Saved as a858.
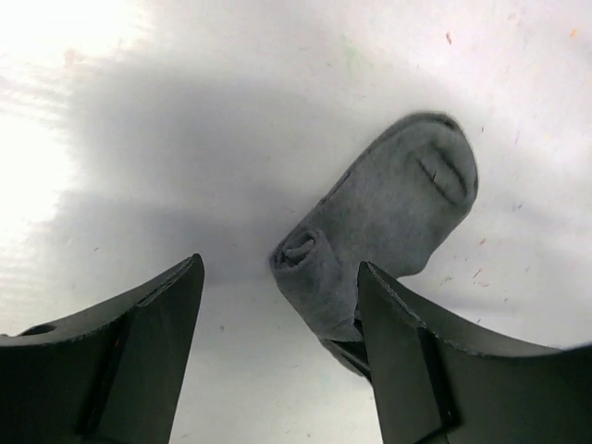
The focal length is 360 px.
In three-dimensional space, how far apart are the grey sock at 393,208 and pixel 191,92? 13.5 centimeters.
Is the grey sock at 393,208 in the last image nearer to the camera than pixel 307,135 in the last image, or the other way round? Pixel 307,135 in the last image.
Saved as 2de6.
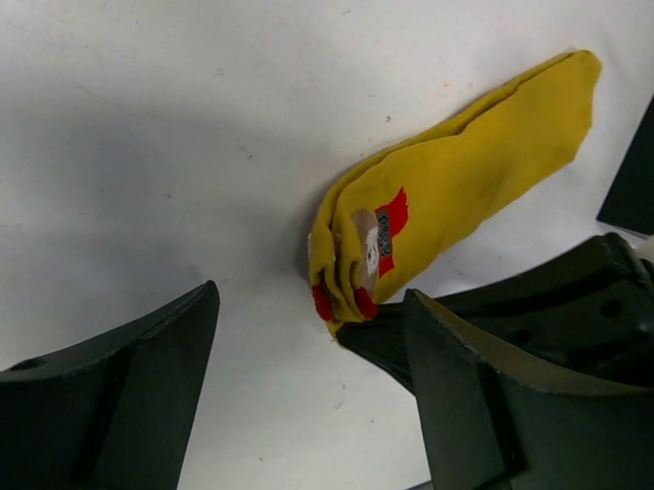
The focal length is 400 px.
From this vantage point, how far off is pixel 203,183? 15.5 centimeters.
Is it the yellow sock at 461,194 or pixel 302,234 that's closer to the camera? Pixel 302,234.
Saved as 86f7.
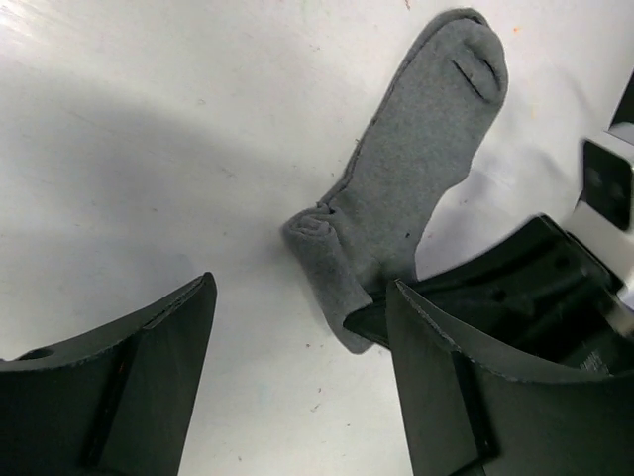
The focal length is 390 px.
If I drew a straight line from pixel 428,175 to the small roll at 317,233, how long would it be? 9.3 centimeters.
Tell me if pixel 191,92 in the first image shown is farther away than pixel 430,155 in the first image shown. No.
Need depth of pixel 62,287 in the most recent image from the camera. 15.0 centimeters.
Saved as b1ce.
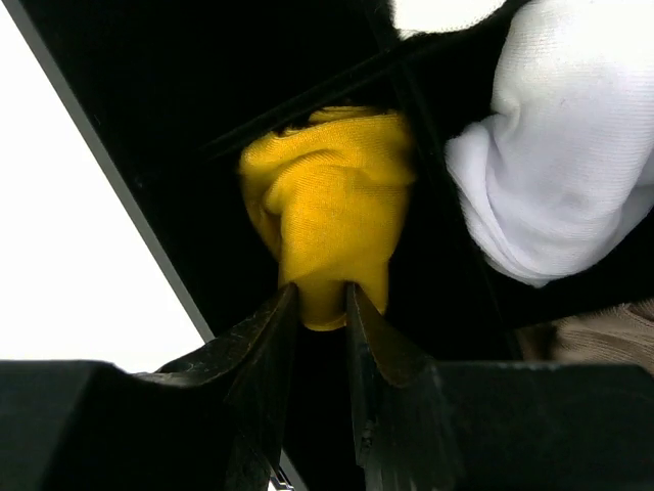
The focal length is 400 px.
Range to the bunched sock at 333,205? 12.9 centimeters.
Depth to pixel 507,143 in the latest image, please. 11.5 centimeters.
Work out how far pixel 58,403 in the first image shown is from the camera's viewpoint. 6.1 centimeters.
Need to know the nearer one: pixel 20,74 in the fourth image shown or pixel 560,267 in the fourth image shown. Pixel 560,267 in the fourth image shown.
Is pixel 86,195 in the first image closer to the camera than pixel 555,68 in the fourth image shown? No.
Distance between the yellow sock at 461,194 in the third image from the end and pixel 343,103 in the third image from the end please 10.2 centimeters.
